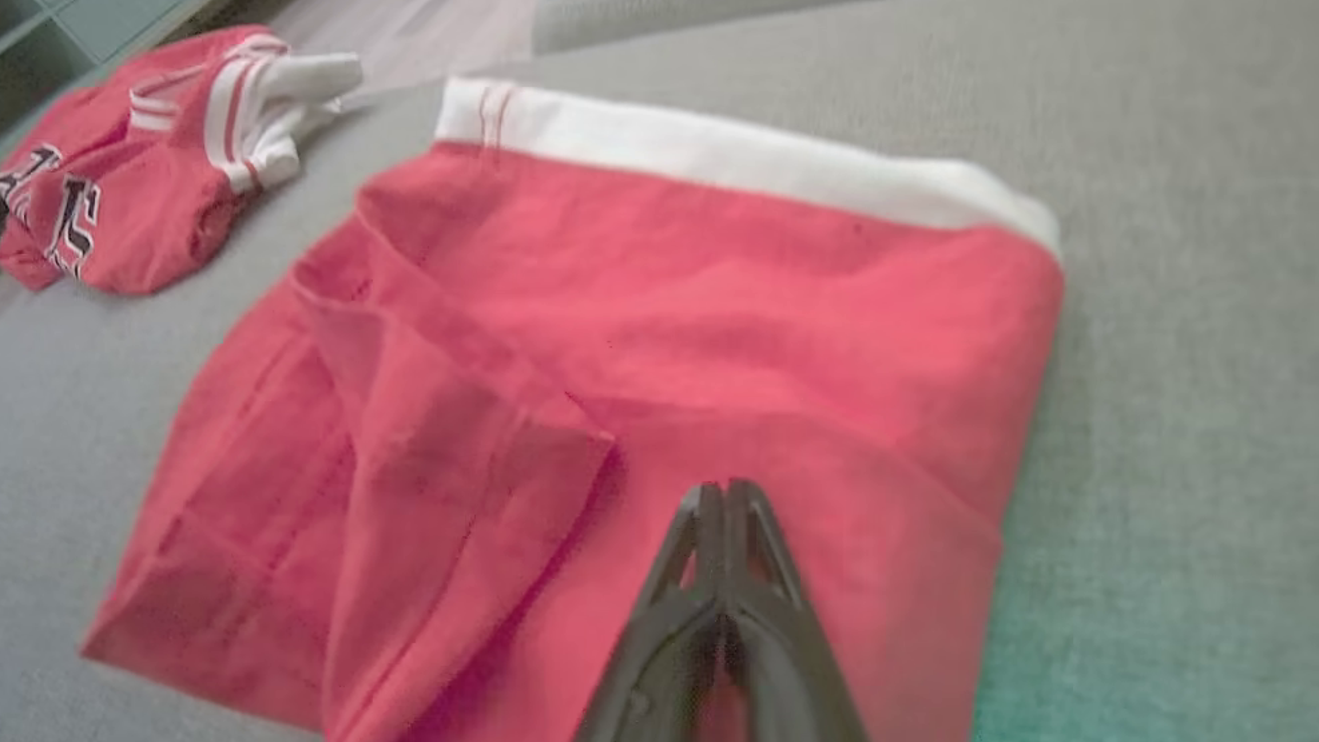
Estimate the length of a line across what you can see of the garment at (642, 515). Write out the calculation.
Actual size ≈ 15.8 cm
Endpoints: (177, 417), (990, 589)
Size in the image = √((990 - 177)² + (589 - 417)²) = 831 px
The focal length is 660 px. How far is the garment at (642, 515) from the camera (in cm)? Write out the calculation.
Distance = focal length · actual size / size in the image = 660 · 15.8 / 831 = 12.5 cm
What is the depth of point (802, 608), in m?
0.077
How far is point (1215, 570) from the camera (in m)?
0.114
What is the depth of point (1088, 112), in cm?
18.8
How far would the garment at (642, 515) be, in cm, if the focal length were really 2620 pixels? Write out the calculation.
Distance = focal length · actual size / size in the image = 2620 · 15.8 / 831 = 49.8 cm
